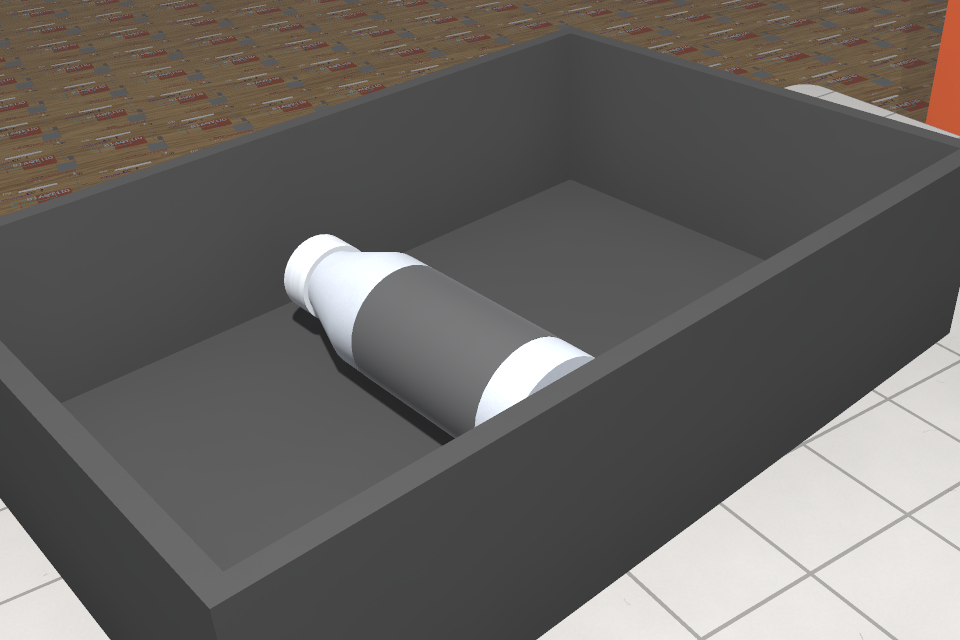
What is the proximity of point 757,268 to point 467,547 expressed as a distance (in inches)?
4.66

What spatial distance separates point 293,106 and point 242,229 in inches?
89.79

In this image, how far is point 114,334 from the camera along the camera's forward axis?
39.8 cm

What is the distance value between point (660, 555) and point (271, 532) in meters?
0.116

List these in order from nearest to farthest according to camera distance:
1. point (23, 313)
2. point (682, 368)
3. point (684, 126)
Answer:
1. point (682, 368)
2. point (23, 313)
3. point (684, 126)

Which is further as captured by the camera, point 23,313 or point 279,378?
point 279,378

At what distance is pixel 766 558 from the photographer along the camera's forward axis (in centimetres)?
32.0

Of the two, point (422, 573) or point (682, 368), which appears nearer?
point (422, 573)

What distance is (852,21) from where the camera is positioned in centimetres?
298.2

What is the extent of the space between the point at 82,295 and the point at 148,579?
17.0cm

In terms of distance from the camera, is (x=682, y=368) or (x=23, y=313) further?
(x=23, y=313)

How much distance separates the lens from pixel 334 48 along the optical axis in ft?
9.744

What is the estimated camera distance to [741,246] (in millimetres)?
467

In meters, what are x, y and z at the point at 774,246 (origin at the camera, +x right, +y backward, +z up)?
(0.121, -0.453, 0.030)

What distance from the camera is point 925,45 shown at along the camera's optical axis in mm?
2797

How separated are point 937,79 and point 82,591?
0.596 m

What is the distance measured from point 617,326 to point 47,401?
0.720ft

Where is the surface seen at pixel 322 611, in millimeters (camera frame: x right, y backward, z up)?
(-33, -234, -62)

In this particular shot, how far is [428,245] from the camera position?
483mm

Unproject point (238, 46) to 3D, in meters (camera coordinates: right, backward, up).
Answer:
(-0.662, -3.018, 0.749)

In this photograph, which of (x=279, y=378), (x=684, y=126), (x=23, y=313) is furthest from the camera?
(x=684, y=126)

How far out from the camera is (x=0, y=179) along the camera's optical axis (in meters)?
2.333

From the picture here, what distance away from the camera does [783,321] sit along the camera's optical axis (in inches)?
12.69
